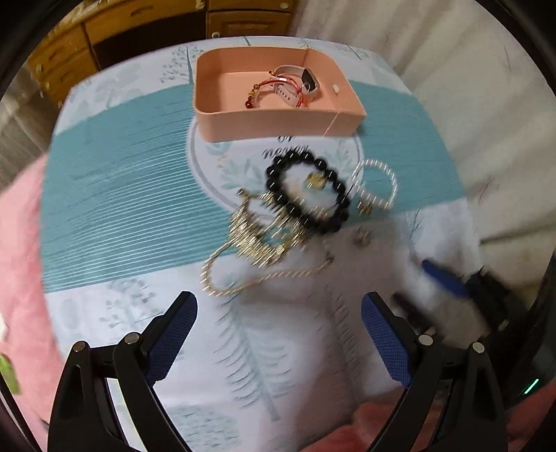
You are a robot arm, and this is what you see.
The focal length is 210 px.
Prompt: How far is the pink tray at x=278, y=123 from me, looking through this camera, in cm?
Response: 19.5

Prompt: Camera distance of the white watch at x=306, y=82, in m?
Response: 0.230

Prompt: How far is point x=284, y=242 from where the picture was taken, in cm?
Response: 19.3

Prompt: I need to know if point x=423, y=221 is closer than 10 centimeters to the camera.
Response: nope

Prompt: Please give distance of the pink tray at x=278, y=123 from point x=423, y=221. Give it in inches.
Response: 8.7

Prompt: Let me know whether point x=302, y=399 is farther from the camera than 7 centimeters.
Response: yep

